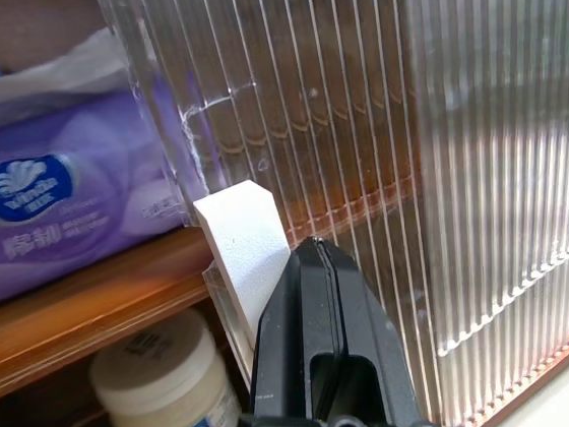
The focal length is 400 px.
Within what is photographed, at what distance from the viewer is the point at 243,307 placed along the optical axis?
0.291 feet

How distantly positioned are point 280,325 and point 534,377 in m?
0.211

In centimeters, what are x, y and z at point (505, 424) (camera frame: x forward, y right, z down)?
(21.6, 12.2, 11.7)

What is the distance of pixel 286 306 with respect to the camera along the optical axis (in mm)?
76

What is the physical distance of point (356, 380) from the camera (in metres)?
0.068

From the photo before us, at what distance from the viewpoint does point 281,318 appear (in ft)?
0.240

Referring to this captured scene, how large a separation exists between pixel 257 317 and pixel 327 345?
0.97 inches

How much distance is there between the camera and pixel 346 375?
6.9 centimetres

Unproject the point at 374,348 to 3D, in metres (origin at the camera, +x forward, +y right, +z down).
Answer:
(0.069, 0.016, 0.023)

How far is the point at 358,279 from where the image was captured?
8.5 cm

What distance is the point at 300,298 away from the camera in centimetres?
7.7

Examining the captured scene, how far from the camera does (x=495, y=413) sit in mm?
208

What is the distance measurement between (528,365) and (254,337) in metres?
0.196

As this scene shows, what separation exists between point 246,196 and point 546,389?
235 mm

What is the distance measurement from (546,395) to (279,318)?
0.230m

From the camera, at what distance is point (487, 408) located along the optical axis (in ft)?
0.674

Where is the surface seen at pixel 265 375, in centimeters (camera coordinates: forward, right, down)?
(6.3, -0.3, 2.6)
